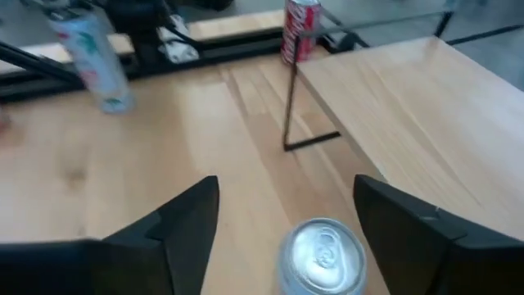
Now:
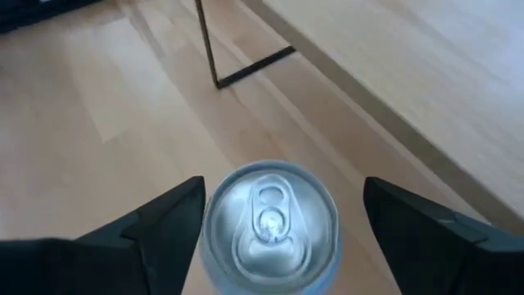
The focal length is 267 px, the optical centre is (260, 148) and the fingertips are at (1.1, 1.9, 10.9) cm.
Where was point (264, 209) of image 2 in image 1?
[322, 246]
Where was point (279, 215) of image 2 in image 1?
[330, 252]
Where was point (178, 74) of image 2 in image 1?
[256, 133]
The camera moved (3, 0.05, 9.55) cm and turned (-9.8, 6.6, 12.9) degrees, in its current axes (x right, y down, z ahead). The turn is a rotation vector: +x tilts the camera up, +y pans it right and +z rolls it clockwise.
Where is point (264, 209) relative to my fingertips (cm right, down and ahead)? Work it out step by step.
Same point in image 1: (322, 246)
Lens distortion: small
Without the rotation = (322, 246) rotated by (9.8, -6.6, -12.9) degrees = (303, 184)
Disparity in x = 303 - 264 = 39 px
Pixels from centre = 303 - 260 = 43 px
Depth = (focal length * move right - pixels from centre * move ahead) / disparity = (267 * 3 - 43 * 9.55) / 39 = (801 - 410.65) / 39 = 390.35 / 39 = 10.0 cm
Right of the camera = (x - centre x) * depth / focal length = (264 - 260) * 10.0 / 267 = 0.1 cm
Down from the camera = (y - centre y) * depth / focal length = (209 - 148) * 10.0 / 267 = 2.3 cm
From the fingertips = (right, down, depth) - fingertips = (0.1, 2.3, 10.0) - (1.1, 1.9, 10.9) = (-1.0, 0.4, -0.9) cm
Would the fingertips close on that exact spot? yes
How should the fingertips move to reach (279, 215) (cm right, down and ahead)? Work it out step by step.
Same point in image 1: (330, 252)
Lens distortion: small
Without the rotation = (330, 252) rotated by (9.8, -6.6, -12.9) degrees = (311, 187)
Disparity in x = 311 - 279 = 32 px
Pixels from centre = 311 - 260 = 51 px
Depth = (focal length * move right - pixels from centre * move ahead) / disparity = (267 * 3 - 51 * 9.55) / 32 = (801 - 487.05) / 32 = 313.95 / 32 = 9.8 cm
Right of the camera = (x - centre x) * depth / focal length = (279 - 260) * 9.8 / 267 = 0.7 cm
Down from the camera = (y - centre y) * depth / focal length = (215 - 148) * 9.8 / 267 = 2.5 cm
From the fingertips = (right, down, depth) - fingertips = (0.7, 2.5, 9.8) - (1.1, 1.9, 10.9) = (-0.4, 0.6, -1.1) cm
Would the fingertips close on that exact spot? yes
